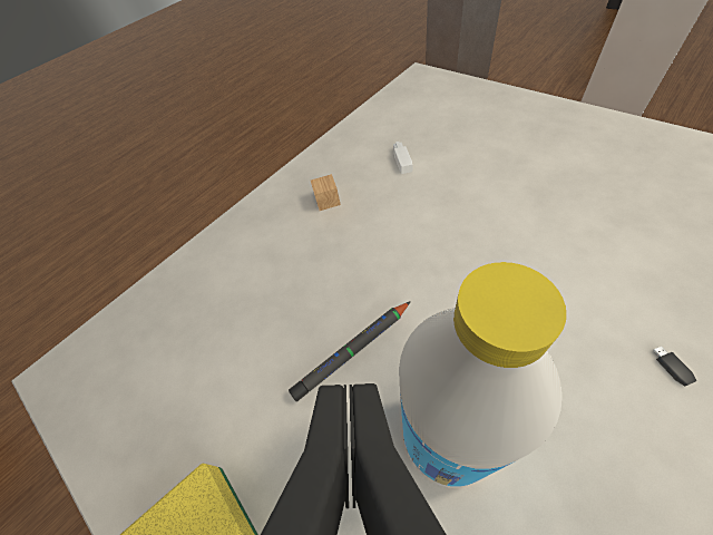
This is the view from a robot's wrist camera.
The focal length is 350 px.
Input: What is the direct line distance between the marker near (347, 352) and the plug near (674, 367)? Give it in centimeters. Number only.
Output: 26.5
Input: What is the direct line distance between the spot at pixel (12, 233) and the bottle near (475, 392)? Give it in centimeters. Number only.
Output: 253.5
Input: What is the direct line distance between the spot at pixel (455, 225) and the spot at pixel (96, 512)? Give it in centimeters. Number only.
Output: 41.8
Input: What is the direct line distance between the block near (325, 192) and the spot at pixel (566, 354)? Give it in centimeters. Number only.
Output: 29.8
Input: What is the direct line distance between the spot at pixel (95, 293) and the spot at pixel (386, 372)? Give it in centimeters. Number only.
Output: 168.6
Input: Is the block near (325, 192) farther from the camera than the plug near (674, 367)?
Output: yes
